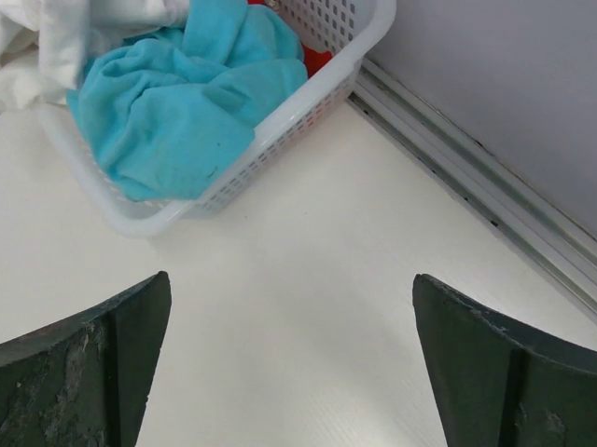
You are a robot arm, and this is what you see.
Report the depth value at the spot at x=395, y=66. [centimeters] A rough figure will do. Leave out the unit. 39
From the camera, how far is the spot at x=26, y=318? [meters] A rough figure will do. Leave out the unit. 0.41
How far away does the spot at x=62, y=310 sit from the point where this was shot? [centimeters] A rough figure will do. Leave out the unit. 40
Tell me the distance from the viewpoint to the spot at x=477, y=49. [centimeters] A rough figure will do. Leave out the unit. 29
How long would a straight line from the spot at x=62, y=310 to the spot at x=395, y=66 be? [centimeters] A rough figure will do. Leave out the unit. 41
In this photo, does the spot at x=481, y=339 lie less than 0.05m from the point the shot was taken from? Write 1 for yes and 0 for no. 0
